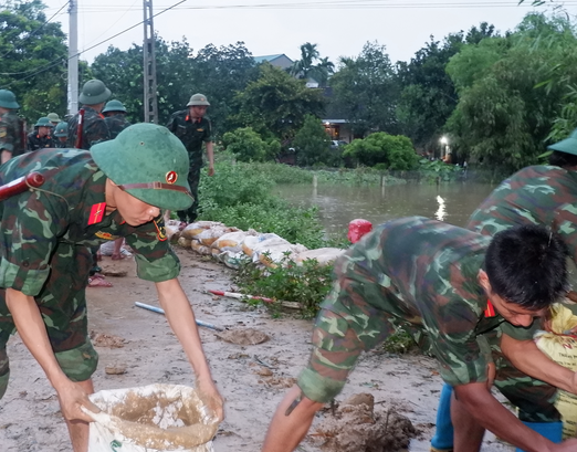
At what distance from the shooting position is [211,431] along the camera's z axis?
87.9 inches

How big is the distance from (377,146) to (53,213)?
33632 mm

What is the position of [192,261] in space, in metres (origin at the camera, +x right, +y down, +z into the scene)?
(-1.18, 0.44, 9.13)

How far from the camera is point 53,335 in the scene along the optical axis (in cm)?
285

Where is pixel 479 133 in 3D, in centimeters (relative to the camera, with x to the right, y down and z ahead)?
(734, -357, 2815)

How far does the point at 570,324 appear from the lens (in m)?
3.64

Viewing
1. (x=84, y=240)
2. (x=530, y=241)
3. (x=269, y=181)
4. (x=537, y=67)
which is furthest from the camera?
(x=537, y=67)

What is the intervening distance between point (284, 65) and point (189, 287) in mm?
61209

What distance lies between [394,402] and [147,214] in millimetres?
2440

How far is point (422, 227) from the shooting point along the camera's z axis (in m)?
2.59

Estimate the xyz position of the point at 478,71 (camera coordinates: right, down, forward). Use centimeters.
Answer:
(923, -753, 3560)

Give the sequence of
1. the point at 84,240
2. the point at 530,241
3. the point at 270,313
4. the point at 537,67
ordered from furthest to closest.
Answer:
the point at 537,67 → the point at 270,313 → the point at 84,240 → the point at 530,241

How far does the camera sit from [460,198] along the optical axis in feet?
77.2

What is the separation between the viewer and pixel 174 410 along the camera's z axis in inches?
99.3

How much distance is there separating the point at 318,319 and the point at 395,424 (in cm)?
123

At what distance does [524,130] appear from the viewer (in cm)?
2734

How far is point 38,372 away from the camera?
4.70 meters

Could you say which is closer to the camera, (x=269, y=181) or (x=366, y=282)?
(x=366, y=282)

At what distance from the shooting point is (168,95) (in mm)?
32859

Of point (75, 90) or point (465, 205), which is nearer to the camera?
point (75, 90)

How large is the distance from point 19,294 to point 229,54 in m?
39.8

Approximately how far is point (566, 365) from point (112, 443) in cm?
204

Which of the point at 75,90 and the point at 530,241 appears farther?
the point at 75,90
